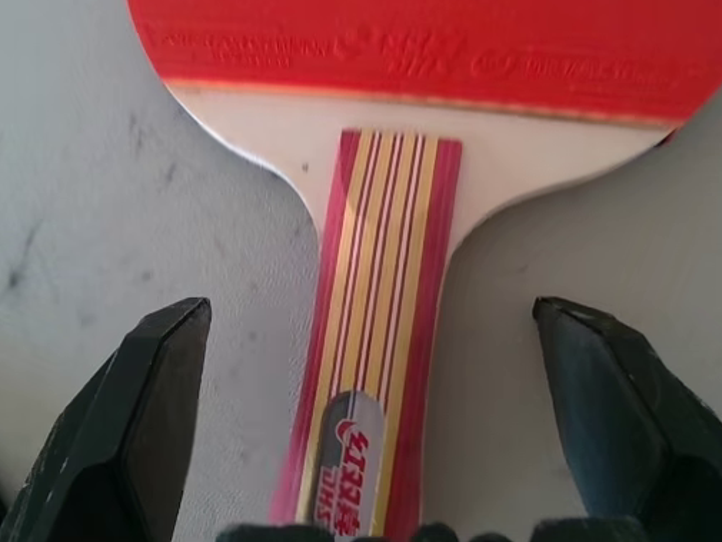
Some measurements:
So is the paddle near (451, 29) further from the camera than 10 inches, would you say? No.
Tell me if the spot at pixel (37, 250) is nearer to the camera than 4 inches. No.
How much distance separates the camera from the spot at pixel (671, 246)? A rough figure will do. 5 inches.
